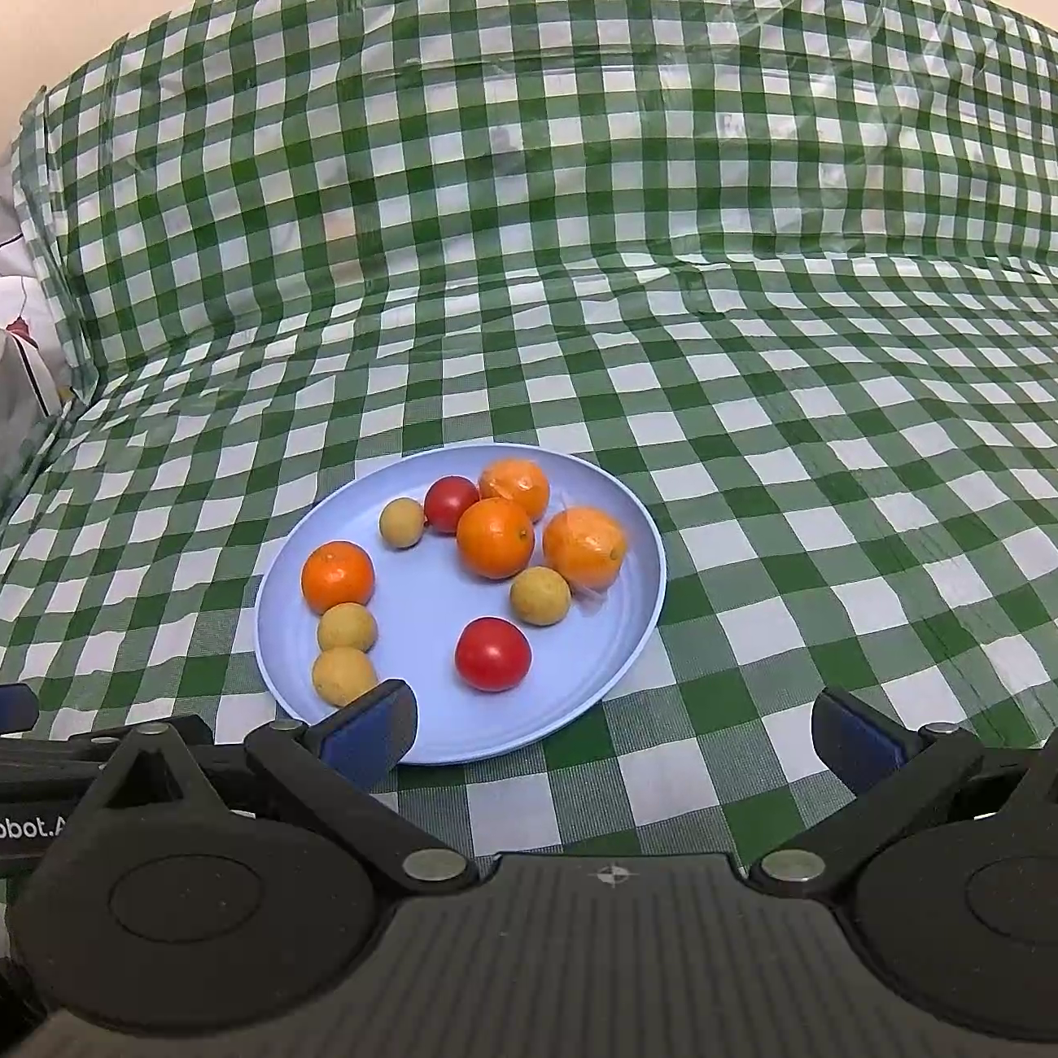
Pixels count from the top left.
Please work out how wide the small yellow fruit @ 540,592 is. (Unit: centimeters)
Around 2.7 centimeters.
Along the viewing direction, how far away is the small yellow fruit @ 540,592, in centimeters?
Around 26.7 centimeters.
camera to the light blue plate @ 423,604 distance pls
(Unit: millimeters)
Around 290 millimeters.
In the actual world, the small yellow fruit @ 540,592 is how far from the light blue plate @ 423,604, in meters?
Around 0.066 meters.
